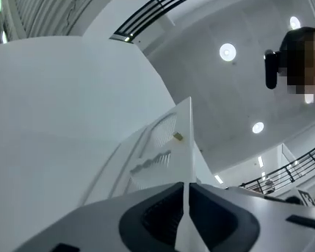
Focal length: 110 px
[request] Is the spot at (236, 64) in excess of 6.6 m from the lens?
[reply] No.
